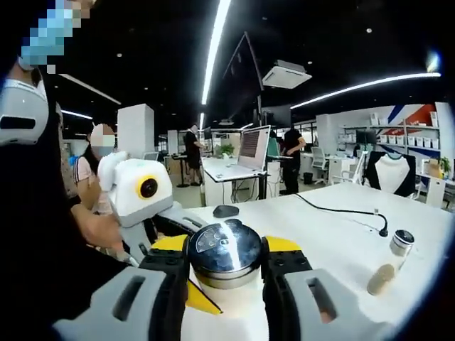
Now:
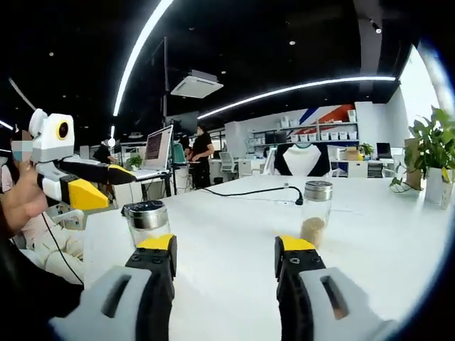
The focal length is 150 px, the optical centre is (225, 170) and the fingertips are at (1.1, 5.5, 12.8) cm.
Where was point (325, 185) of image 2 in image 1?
[409, 240]
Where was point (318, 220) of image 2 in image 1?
[390, 269]
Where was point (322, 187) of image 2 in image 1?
[406, 244]
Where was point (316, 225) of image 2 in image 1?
[388, 276]
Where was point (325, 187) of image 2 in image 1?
[408, 244]
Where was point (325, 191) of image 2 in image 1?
[407, 249]
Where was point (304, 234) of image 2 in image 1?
[376, 281]
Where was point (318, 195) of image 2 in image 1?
[401, 251]
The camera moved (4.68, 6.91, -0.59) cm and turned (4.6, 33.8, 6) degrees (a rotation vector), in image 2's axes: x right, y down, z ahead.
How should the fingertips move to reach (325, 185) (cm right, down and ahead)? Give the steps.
Match in image 1: (409, 240)
Lens distortion: too large to triangulate
Depth ≈ 21.4 cm
Right of the camera ≈ 17.2 cm
Down from the camera ≈ 2.6 cm
Offset = (right, down, depth) − fingertips = (17.2, 2.6, 21.4) − (1.1, 5.5, 12.8) = (16.1, -2.9, 8.6) cm
Between the fingers? no
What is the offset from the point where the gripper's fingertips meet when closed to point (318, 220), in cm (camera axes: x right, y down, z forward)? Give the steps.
Match in image 1: (390, 269)
Lens distortion: too large to triangulate
Depth ≈ 21.3 cm
Right of the camera ≈ 16.0 cm
Down from the camera ≈ 8.7 cm
Offset = (right, down, depth) − fingertips = (16.0, 8.7, 21.3) − (1.1, 5.5, 12.8) = (14.9, 3.2, 8.5) cm
Between the fingers? no
